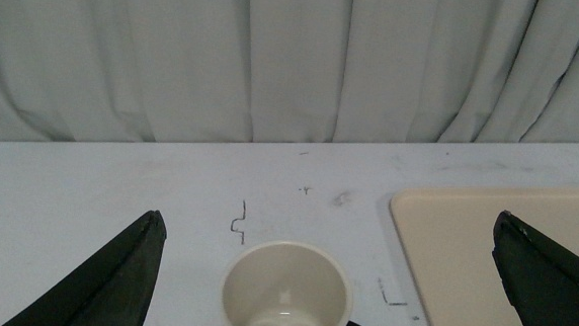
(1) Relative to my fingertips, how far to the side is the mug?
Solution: Left by 7 mm
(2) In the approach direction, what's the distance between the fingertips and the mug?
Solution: 156 mm
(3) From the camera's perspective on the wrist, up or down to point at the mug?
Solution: Down
